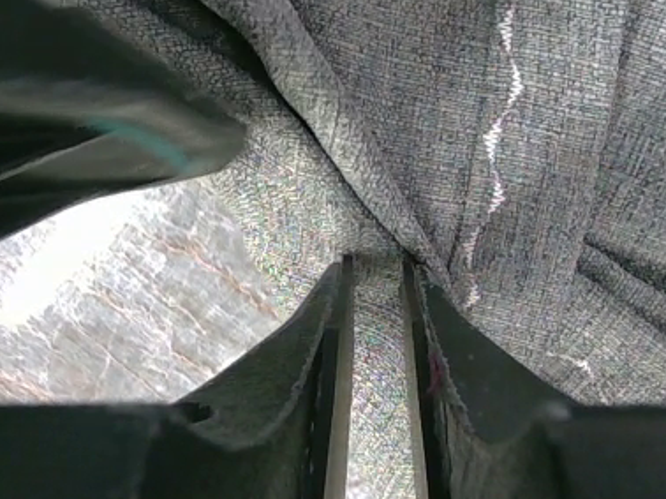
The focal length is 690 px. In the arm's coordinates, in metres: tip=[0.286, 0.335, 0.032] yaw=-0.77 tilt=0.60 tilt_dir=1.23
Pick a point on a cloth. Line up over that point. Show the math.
Cloth: pixel (585, 34)
Spot straight below the gripper: (395, 255)
Error right in the image ≈ 0.039 m
Error up in the image ≈ 0.050 m
Image right, in the arm's axes = (cos(yaw), sin(yaw)) = (cos(-0.77), sin(-0.77)) = (0.718, -0.696)
Image up, in the arm's axes = (-sin(yaw), cos(yaw)) = (0.696, 0.718)
Move = error right * image right + error up * image up = 0.039 * (0.718, -0.696) + 0.050 * (0.696, 0.718) = (0.063, 0.009) m
Target = tip + move = (0.286, 0.335) + (0.063, 0.009) = (0.349, 0.344) m
Distance to move = sqrt(0.063^2 + 0.009^2) = 0.064 m
Lined up to begin with (within 0.02 m)? 0.064 >= 0.02, so no
